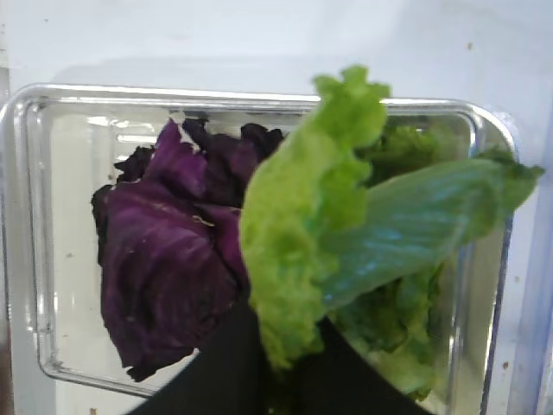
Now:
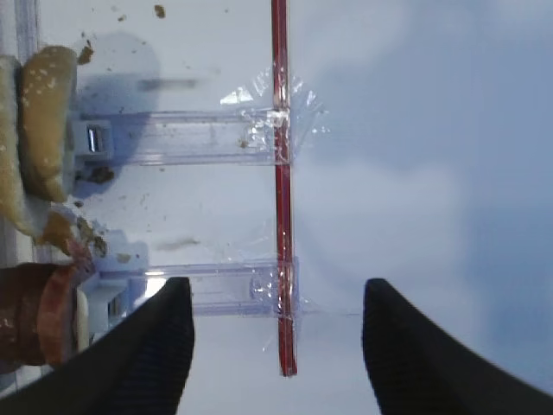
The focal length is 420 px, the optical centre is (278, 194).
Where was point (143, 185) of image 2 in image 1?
out of view
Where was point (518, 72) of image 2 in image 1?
out of view
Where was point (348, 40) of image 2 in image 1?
out of view
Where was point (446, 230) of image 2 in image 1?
out of view
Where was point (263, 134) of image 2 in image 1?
out of view
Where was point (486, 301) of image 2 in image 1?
out of view
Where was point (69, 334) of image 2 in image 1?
out of view
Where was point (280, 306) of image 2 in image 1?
out of view
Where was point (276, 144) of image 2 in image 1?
out of view
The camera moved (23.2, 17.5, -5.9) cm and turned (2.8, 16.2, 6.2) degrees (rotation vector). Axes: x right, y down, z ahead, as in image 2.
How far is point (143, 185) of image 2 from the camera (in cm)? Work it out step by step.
Match in image 1: out of view, so can't triangulate
Estimated depth ≈ 28.9 cm
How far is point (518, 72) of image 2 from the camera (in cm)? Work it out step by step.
Match in image 1: out of view, so can't triangulate
Estimated depth ≈ 28.7 cm
